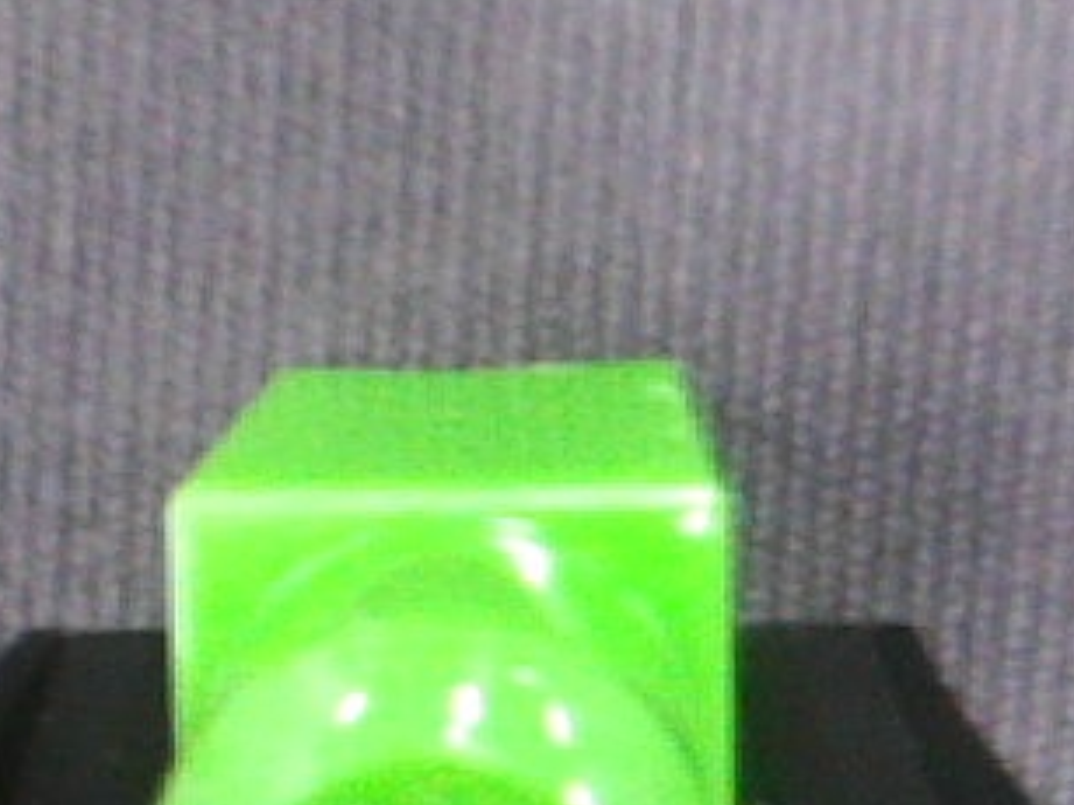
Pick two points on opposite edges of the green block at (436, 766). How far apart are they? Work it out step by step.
True size ≈ 2.7 cm
Endpoints: (180, 766), (732, 766)
Size in pixels = 732 − 180 = 552 px
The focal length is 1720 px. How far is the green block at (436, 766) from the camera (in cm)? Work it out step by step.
Depth = focal length × true size ÷ size in pixels = 1720 × 2.7 ÷ 552 = 8.4 cm
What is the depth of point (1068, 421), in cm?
13.7
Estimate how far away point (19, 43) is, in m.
0.128
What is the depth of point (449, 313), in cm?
13.9
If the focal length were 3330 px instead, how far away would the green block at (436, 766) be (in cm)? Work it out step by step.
Depth = focal length × true size ÷ size in pixels = 3330 × 2.7 ÷ 552 = 16.3 cm
